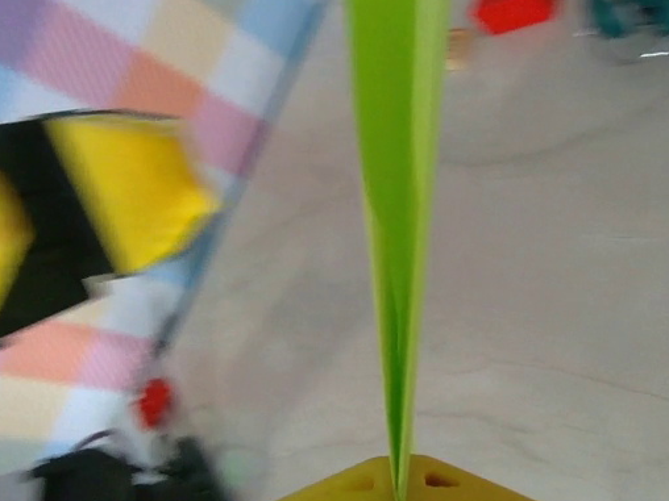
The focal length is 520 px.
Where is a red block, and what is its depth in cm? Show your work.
Location: (515, 0)
Endpoints: (472, 4), (557, 4)
Apparent size = 557 - 472 = 85 px
Physical size: about 6.3 cm
Depth = focal length * physical size / apparent size = 520 * 6.3 / 85 = 38.5 cm
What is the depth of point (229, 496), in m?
0.482
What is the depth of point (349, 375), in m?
0.413
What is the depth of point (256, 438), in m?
0.479
